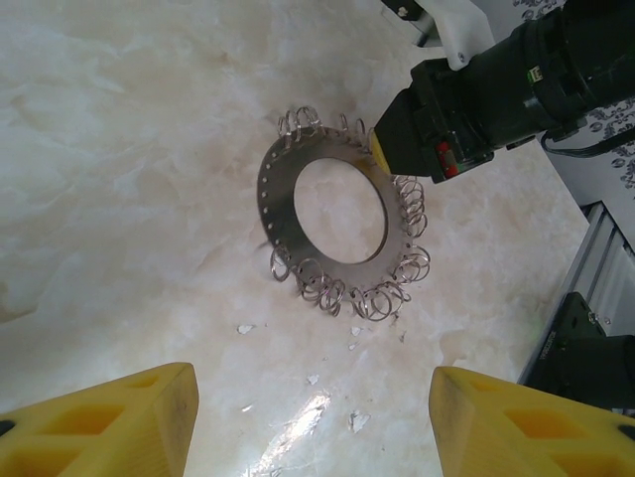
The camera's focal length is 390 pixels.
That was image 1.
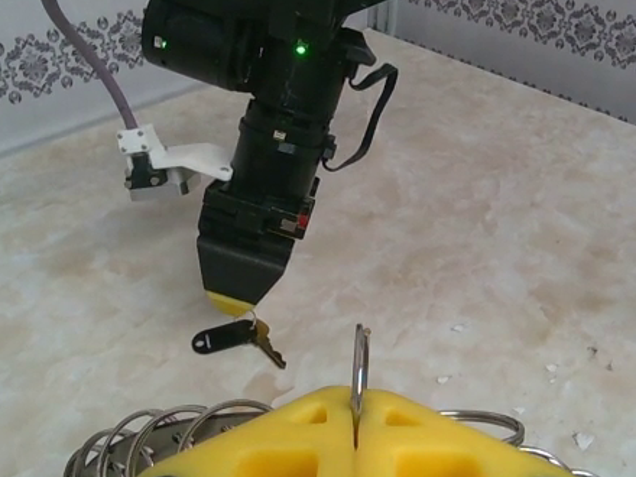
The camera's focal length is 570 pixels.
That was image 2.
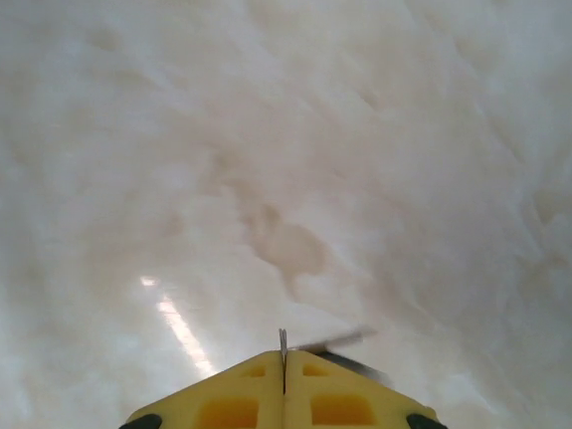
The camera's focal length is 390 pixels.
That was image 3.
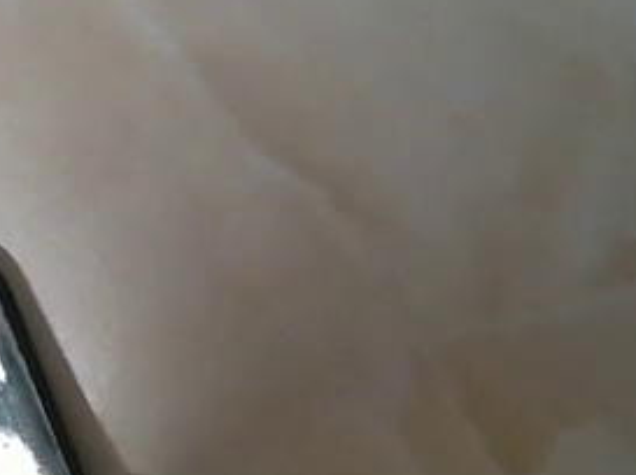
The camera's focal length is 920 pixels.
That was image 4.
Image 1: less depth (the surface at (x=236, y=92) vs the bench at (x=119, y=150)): the bench at (x=119, y=150)
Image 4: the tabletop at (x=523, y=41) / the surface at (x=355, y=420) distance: 0.039 metres
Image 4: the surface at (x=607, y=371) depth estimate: 0.088 metres
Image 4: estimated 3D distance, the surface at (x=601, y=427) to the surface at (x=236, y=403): 0.034 metres
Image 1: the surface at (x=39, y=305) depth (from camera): 0.181 metres
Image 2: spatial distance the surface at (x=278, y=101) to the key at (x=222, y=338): 0.193 metres
